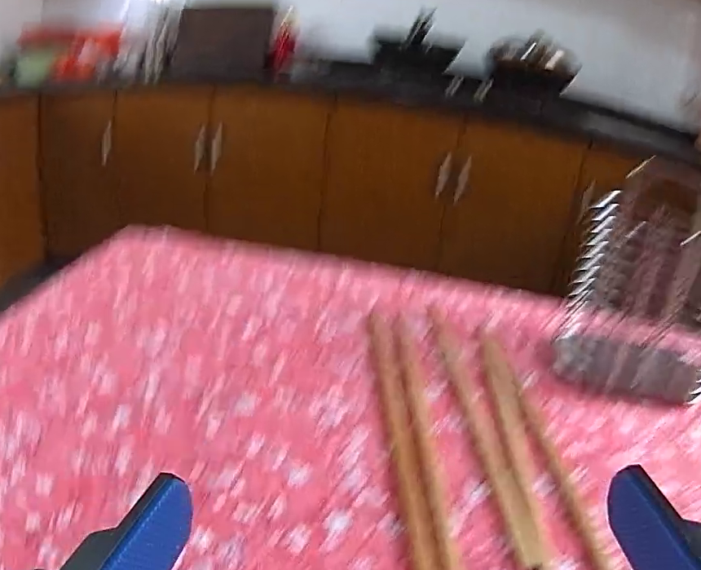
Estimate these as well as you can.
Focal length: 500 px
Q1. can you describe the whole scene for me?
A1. it looks like a kitchen, with brown wooden cabinets under a dark counter that has various items on it. in front is a pink and white patterned surface with several wooden sticks and a shiny metal object, and two blue gripper tips show at the bottom. the picture is quite blurry.

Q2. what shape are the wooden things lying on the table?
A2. they're long, thin and straight, like sticks.

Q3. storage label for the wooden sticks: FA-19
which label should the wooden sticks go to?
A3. the wooden sticks should go to FA-19.

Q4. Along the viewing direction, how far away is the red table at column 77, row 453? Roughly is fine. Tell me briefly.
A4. Looks like 237 mm.

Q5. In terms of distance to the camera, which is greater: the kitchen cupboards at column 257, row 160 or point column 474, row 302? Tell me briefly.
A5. The kitchen cupboards at column 257, row 160, by depth.

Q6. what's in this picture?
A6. a blurry shot of some wooden sticks and a metal rack-like object on a pink patterned surface, with wooden cabinets behind.

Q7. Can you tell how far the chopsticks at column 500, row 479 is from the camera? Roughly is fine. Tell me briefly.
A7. Its depth is about 251 mm.

